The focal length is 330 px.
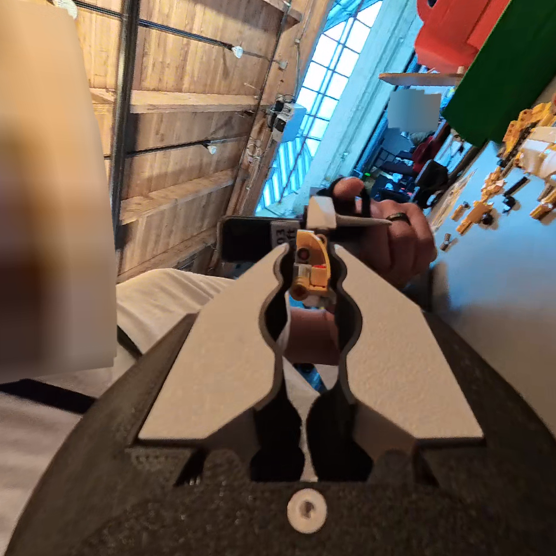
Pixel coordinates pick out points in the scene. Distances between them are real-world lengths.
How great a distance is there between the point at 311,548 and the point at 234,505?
1.3 cm

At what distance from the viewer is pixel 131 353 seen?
0.36 m

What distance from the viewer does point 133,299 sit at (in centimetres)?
42.9

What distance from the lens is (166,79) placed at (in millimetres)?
3690

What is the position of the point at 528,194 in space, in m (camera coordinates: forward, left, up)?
(0.271, -0.223, 0.073)

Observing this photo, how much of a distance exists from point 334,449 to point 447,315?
166 mm

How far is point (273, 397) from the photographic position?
0.07m

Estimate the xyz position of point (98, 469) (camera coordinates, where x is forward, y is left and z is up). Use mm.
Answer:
(62, 31, -34)

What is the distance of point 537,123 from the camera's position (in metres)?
0.31

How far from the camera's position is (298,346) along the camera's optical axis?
479mm

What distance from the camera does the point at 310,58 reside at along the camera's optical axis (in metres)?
4.85

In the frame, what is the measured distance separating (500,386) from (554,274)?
15.3 centimetres

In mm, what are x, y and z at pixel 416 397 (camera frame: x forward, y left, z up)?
(68, -30, -26)

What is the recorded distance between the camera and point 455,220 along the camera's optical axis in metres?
0.47

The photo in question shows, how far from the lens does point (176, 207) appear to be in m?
4.88
